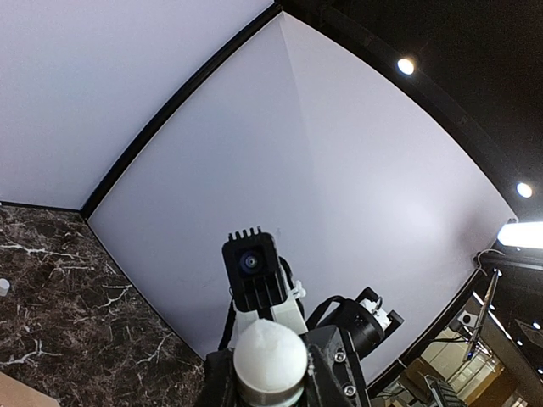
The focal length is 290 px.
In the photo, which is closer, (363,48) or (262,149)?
(262,149)

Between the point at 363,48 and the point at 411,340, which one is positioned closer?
the point at 411,340

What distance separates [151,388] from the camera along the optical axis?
0.478 meters

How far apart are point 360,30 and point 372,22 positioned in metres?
0.138

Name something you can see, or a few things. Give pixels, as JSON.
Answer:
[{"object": "envelope", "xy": [15, 395]}]

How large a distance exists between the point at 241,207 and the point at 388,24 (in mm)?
2354

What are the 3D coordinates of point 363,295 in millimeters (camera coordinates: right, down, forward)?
(169, 155, 462)

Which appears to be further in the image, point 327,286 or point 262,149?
point 262,149

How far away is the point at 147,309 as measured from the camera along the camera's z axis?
702 millimetres

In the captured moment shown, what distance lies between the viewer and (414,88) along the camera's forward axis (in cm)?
219.8

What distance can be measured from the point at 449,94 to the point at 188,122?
243.7cm

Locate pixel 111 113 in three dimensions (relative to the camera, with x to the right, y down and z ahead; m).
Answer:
(-0.409, -0.245, 0.681)

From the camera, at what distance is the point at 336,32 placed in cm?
232.0

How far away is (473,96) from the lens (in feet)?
6.436

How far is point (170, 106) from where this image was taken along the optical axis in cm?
83.9

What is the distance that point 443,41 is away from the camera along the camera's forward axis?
1785 millimetres

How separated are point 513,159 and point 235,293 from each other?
296.7 centimetres

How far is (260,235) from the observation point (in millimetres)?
196
